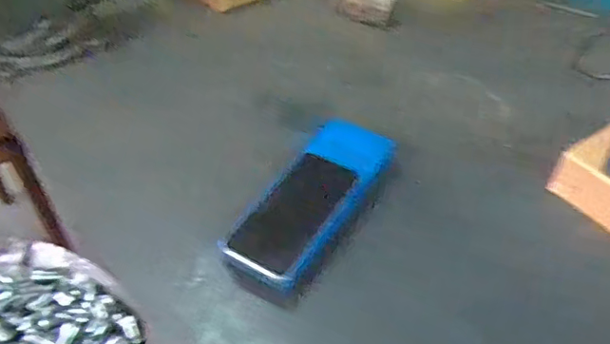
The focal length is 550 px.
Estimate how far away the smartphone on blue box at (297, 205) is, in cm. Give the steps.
Edge pixels: (369, 129), (249, 275)
Real span: about 20.8 cm
Span in pixels = sqrt((369 - 249)^2 + (275 - 129)^2) = 189 px
Distance = focal length * real span / span in pixels = 550 * 20.8 / 189 = 60.5 cm
